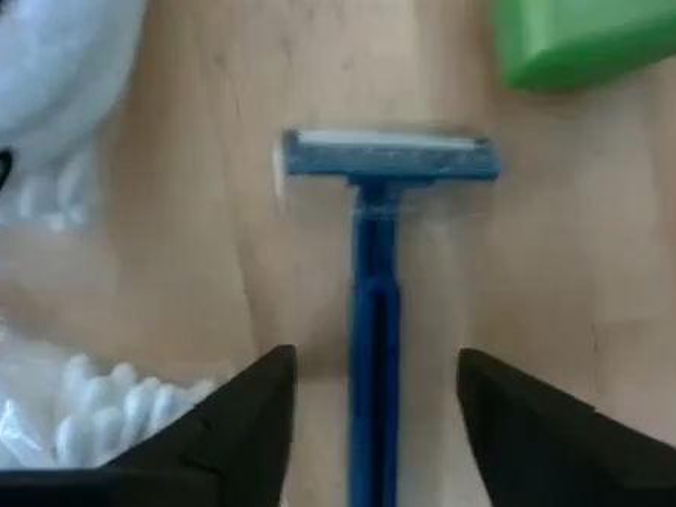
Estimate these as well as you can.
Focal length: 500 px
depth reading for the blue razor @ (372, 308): 4.2 in.
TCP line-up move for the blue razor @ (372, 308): 0.1 in left, then 0.5 in up.
